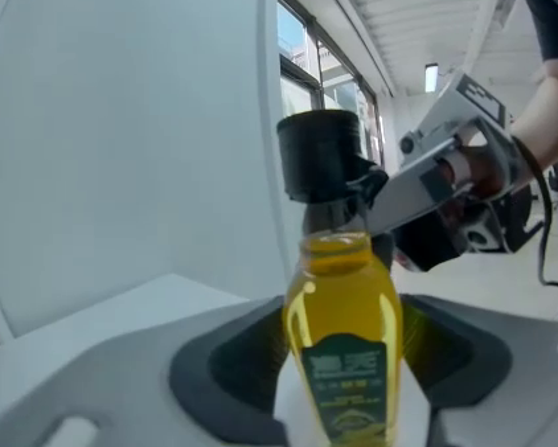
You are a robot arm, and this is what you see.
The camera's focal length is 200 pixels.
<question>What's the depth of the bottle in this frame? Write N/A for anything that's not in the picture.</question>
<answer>8.3 centimetres</answer>
